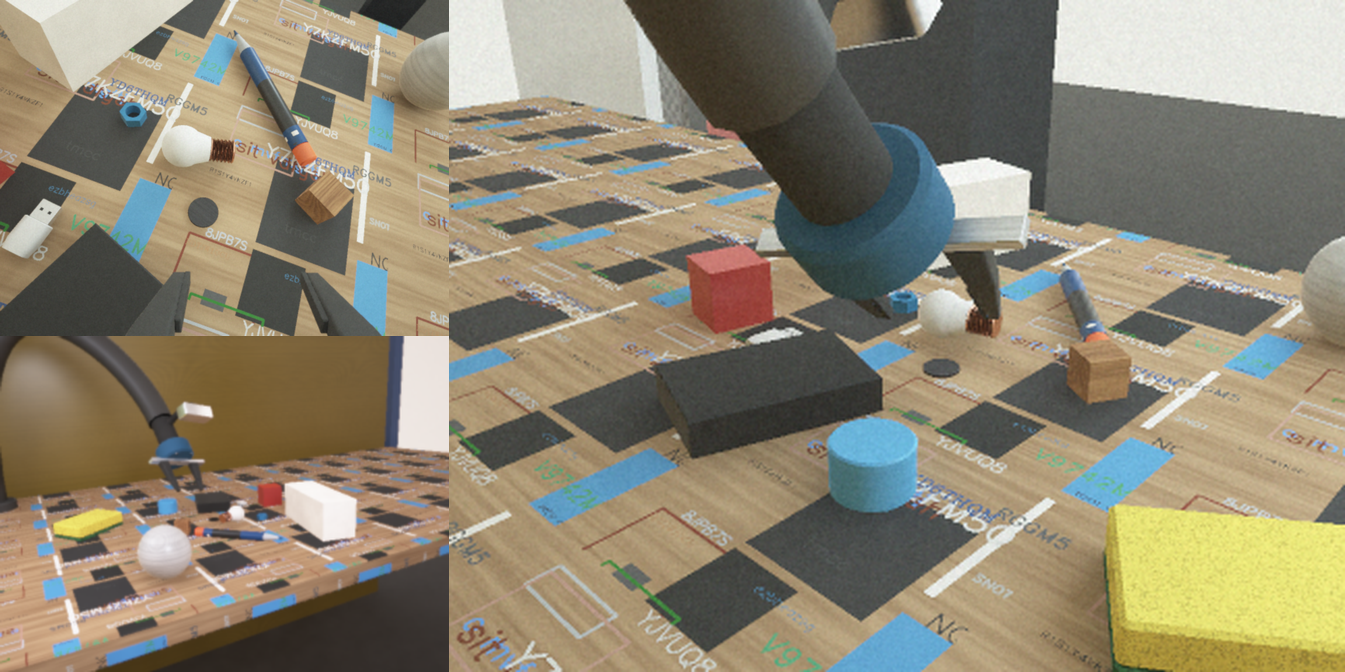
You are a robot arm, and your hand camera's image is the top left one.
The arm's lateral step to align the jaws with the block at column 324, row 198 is 0.057 metres to the right.
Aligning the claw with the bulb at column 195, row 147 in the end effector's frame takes 0.028 metres to the left and 0.047 metres up.
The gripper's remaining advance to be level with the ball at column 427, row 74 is 0.132 metres.
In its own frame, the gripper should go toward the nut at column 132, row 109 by 0.079 metres to the left and 0.070 metres up.
